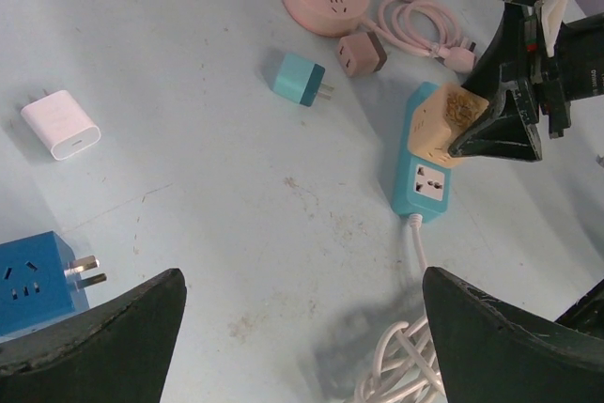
Which side border of the image, left or right, has more space between it and the white charger?
=> Right
If the hand sits mid-frame, which side of it, left or right, has less room to spare because of the white charger?
=> Left
